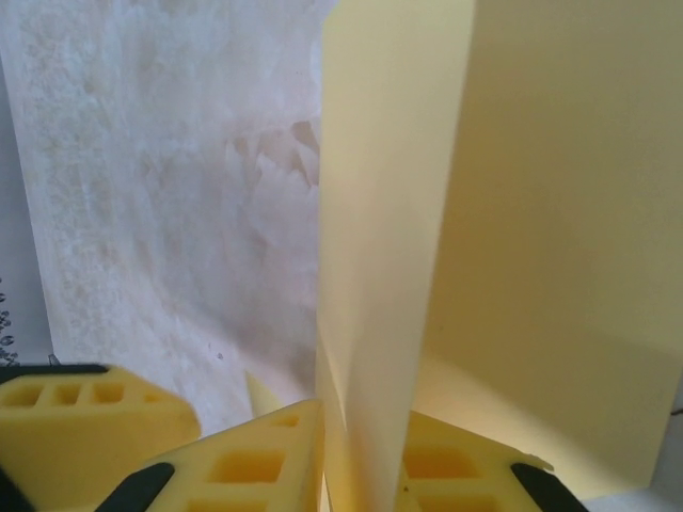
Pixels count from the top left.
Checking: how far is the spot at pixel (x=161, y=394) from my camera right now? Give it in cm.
Depth: 13.7 cm.
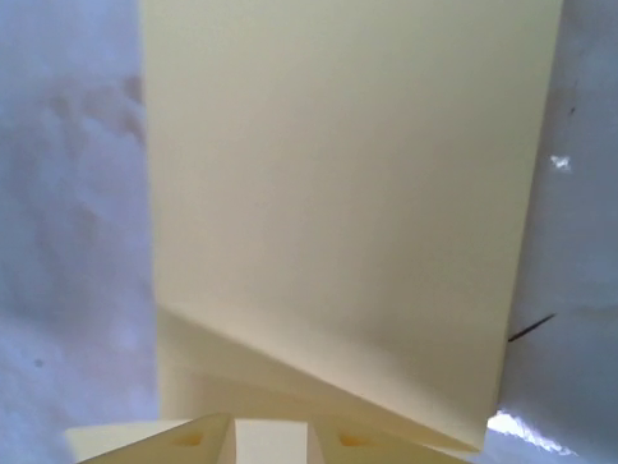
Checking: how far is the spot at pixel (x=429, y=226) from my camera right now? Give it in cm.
Depth: 10.4 cm.
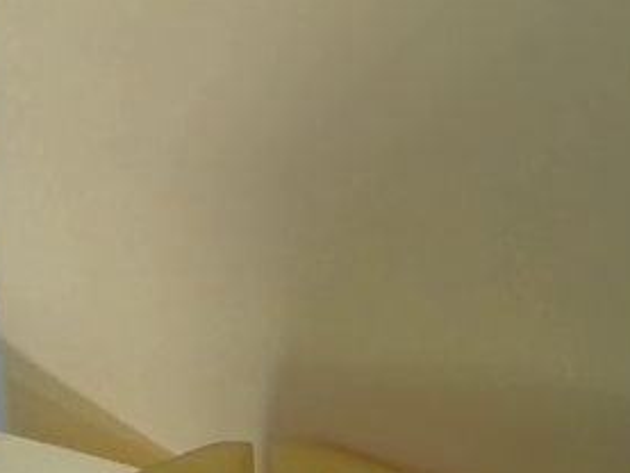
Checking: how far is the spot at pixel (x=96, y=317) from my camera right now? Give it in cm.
Depth: 10.6 cm.
